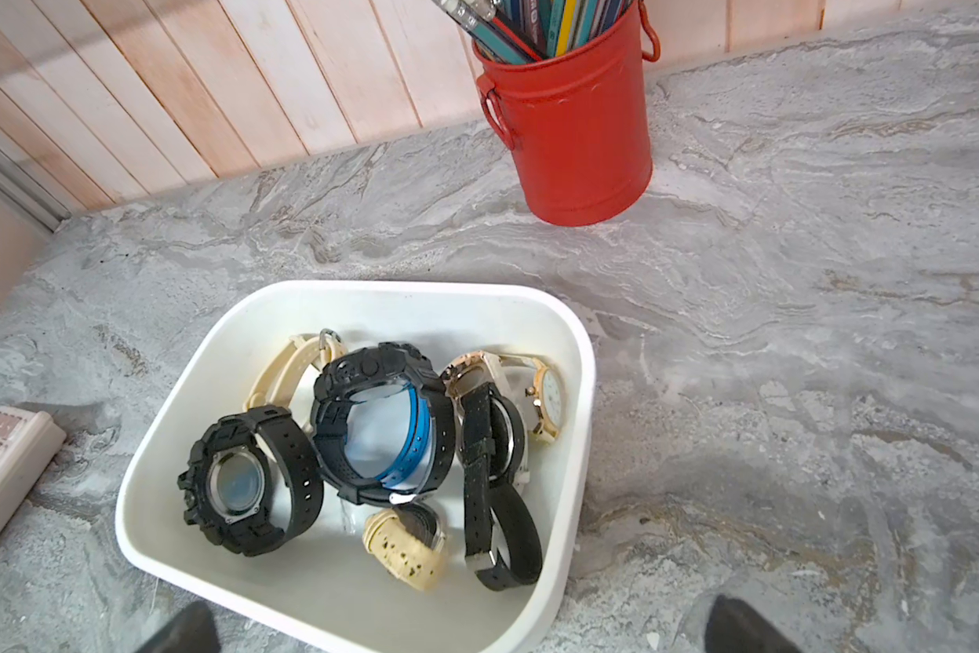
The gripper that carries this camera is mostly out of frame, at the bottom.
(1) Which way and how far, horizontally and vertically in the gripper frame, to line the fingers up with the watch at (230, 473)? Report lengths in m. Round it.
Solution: left: 0.13 meters, down: 0.11 meters
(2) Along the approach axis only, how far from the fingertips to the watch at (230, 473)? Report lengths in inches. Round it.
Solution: 6 inches
